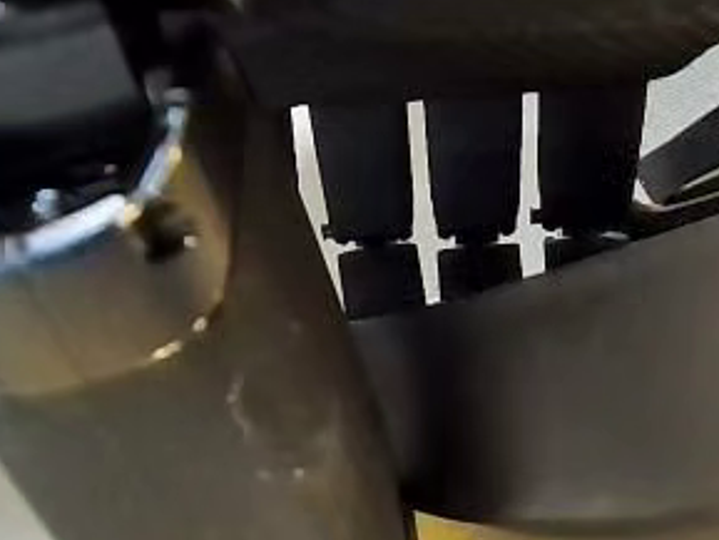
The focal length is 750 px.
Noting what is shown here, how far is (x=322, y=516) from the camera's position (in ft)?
0.229

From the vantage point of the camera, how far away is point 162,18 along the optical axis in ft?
0.200

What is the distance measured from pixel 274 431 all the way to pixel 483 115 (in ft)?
0.273

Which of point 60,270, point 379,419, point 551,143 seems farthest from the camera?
point 551,143

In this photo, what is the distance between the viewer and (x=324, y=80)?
76 mm

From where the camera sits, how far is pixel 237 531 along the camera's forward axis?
2.67 inches

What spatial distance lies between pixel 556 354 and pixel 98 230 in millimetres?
57

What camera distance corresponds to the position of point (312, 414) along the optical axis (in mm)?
67

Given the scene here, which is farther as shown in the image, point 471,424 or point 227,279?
point 471,424

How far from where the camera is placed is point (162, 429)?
0.203 feet

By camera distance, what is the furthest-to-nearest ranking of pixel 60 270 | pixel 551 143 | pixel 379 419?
pixel 551 143 → pixel 379 419 → pixel 60 270

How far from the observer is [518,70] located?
0.077m

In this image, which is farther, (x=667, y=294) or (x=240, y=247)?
(x=667, y=294)

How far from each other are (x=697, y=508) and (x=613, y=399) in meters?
0.019

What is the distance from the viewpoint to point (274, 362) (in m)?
0.064

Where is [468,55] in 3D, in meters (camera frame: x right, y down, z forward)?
(0.010, -0.020, 0.073)

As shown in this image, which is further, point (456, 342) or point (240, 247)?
point (456, 342)

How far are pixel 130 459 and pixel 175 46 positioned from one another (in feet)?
0.109

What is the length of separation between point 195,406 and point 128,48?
0.090 ft

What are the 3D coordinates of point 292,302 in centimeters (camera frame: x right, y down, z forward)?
(-0.6, 0.3, 6.5)

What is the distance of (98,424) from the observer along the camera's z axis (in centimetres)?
6.1

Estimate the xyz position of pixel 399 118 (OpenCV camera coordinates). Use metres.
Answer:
(0.007, -0.026, 0.136)
